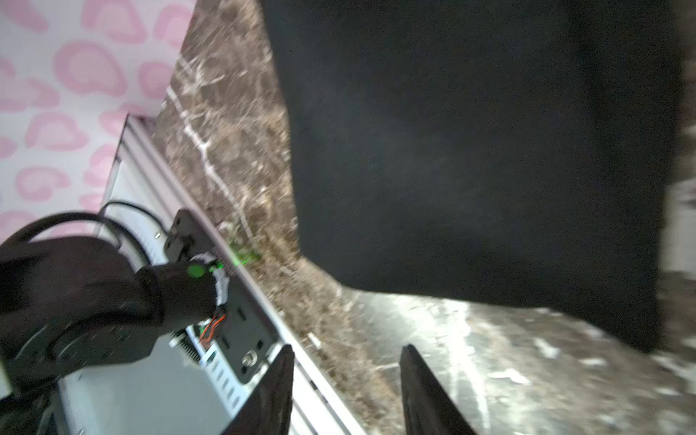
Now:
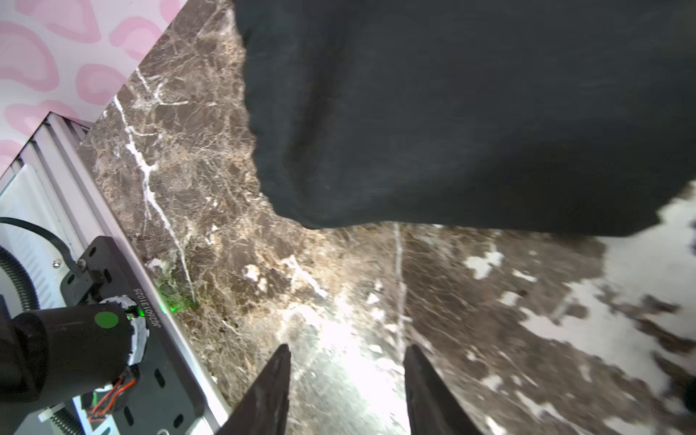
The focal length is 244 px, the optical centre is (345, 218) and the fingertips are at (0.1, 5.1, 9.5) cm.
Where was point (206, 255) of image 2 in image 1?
[260, 214]
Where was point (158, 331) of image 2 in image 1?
[234, 278]
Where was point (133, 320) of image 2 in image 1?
[215, 271]
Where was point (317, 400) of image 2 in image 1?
[367, 327]
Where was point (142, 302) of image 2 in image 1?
[219, 257]
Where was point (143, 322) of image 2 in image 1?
[223, 272]
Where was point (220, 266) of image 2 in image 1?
[273, 221]
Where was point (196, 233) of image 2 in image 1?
[249, 195]
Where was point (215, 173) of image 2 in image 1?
[255, 139]
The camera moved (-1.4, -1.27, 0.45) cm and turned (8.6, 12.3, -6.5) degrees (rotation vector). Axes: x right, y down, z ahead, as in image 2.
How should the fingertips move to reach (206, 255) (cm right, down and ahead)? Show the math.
In image 1: (260, 214)
Lens distortion: small, but non-square pixels can throw off triangulation
Depth ≈ 22.1 cm
Right of the camera ≈ -12.6 cm
Down from the camera ≈ 3.2 cm
Offset = (right, down, depth) - fingertips = (-12.6, 3.2, 22.1) - (0.1, 5.1, 9.5) = (-12.7, -1.9, 12.6) cm
Would the fingertips close on that exact spot? no
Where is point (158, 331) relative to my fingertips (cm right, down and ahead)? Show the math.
In image 1: (234, 278)
Lens distortion: small, but non-square pixels can throw off triangulation
Depth ≈ 21.2 cm
Right of the camera ≈ -16.3 cm
Down from the camera ≈ 9.2 cm
Offset = (right, down, depth) - fingertips = (-16.3, 9.2, 21.2) - (0.1, 5.1, 9.5) = (-16.4, 4.1, 11.7) cm
Would the fingertips close on that exact spot? no
